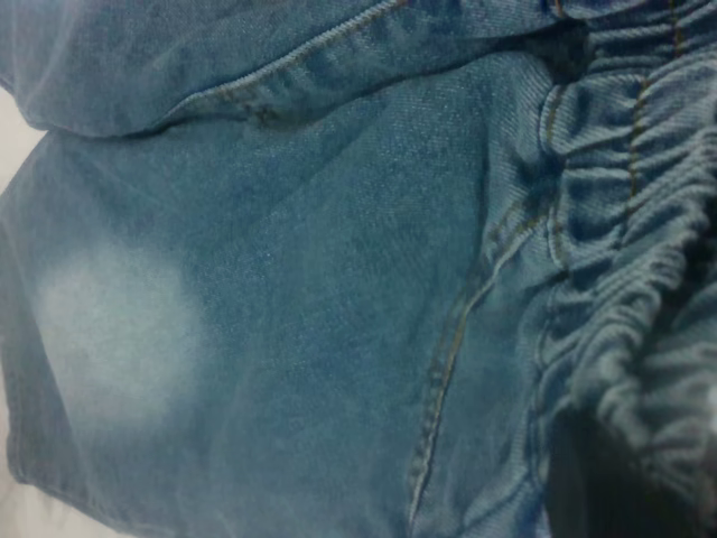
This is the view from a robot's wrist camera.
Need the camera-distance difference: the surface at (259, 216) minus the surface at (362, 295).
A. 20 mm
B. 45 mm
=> B
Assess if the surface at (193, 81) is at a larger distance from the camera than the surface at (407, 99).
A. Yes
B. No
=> A
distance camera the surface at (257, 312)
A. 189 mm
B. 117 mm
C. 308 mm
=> C
